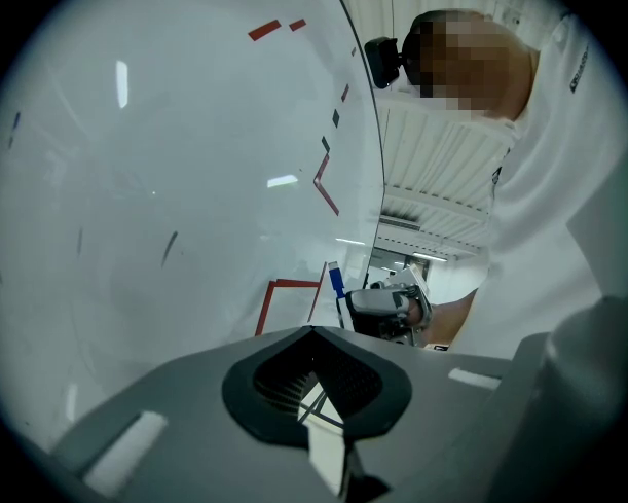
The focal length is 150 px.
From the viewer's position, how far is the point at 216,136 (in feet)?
0.270

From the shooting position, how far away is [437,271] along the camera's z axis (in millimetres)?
4707

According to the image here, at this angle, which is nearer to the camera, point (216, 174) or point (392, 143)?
point (216, 174)

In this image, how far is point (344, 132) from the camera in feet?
0.842

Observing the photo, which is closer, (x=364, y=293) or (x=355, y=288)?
(x=364, y=293)

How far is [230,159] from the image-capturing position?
3.85 inches

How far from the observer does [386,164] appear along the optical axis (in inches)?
83.10

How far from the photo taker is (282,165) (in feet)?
0.477

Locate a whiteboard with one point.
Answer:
(158,167)

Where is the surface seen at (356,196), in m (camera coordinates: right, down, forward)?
(0.111, -0.144, 0.390)

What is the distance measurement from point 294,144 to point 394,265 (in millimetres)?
5977

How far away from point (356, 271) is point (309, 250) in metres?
0.395

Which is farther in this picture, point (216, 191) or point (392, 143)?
point (392, 143)

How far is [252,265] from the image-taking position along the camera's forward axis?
14.1 centimetres

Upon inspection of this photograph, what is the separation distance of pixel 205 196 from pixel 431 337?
14.18 inches

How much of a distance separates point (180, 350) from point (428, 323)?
300mm

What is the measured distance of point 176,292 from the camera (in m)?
0.082

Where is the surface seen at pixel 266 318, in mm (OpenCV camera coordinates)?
(-57, 81, 174)
